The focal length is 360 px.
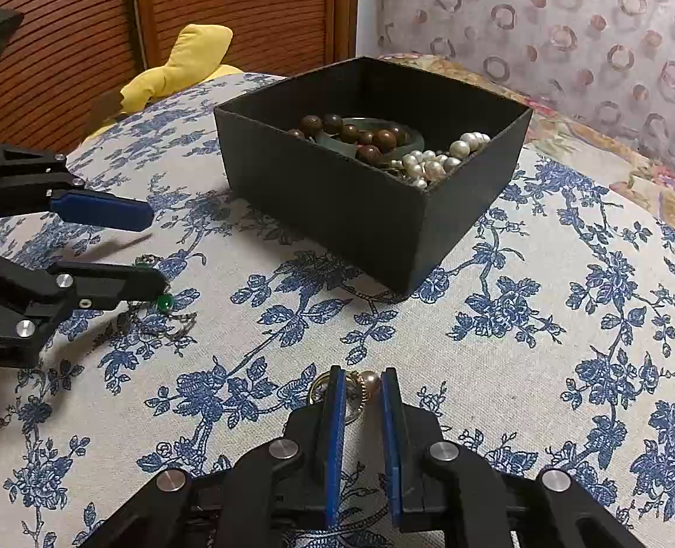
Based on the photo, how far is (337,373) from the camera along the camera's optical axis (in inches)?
4.54

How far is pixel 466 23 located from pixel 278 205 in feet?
6.766

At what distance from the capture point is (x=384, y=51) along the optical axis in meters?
1.968

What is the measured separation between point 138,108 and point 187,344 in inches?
22.45

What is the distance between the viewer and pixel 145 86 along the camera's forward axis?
19.59 inches

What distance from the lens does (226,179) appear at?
0.739 feet

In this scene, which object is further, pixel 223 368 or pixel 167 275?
pixel 167 275

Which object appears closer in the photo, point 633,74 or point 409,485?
point 409,485

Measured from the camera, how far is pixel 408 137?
0.210 meters

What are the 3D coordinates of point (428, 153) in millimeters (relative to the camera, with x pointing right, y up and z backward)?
(50, 69, -193)

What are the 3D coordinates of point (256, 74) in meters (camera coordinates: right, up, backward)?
(-0.100, 0.240, -0.384)

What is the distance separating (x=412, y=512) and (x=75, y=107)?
3.092 feet

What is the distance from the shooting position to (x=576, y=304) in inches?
5.88

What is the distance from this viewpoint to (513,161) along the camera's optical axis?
7.35 inches

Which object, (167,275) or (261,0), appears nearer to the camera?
(167,275)

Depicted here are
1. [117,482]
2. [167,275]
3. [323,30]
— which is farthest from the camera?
[323,30]

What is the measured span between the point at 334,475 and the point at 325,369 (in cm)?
6.2

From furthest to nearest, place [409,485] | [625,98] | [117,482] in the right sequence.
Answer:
[625,98], [117,482], [409,485]

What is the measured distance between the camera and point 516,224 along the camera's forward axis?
18.8 cm

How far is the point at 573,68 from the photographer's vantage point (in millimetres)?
1354

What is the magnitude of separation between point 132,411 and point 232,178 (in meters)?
0.136

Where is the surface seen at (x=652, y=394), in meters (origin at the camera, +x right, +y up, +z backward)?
(0.143, -0.054, -0.112)

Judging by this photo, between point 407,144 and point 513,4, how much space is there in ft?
6.332
